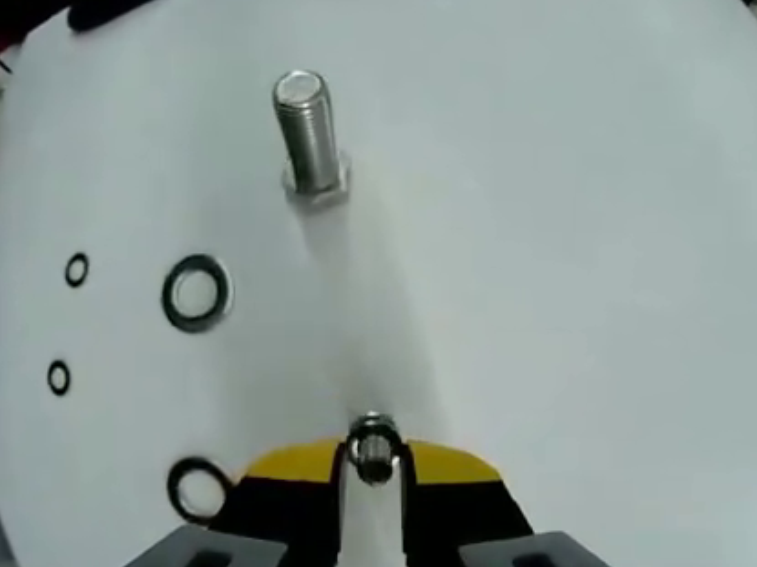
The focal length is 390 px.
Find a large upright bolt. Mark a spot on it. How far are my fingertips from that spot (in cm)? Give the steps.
Where the fingertips would meet: at (366, 454), depth ≈ 12.5 cm
Large upright bolt: at (309, 137), depth ≈ 12.7 cm
Ahead = object depth − fingertip depth = 12.7 − 12.5 = 0.2 cm
Right of the fingertips ≈ -2.0 cm
Down from the fingertips ≈ -11.0 cm
Straight-line distance = √(ahead² + right² + down²) = √(0.2² + (-2.0)² + (-11.0)²) = 11.2 cm
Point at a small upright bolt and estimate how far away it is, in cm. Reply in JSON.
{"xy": [374, 453], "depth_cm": 11.4}
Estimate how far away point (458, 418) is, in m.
0.146
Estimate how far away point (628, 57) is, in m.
0.206
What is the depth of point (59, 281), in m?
0.165
